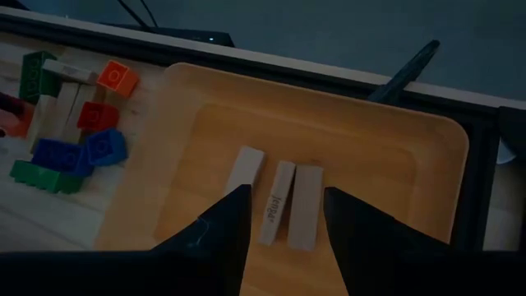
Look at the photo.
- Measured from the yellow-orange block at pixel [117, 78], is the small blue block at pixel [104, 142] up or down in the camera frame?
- down
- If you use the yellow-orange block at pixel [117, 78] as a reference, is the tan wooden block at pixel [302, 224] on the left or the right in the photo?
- right
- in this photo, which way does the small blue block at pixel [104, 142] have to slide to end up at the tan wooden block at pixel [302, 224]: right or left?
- right
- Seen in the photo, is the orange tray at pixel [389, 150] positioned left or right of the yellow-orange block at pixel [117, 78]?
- right
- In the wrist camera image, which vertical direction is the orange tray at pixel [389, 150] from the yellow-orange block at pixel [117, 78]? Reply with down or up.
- down
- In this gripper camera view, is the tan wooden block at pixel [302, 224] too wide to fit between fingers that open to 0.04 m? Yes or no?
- no
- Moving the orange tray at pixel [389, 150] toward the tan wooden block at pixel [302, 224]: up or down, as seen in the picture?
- down
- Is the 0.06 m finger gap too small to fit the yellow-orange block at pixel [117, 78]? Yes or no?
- no
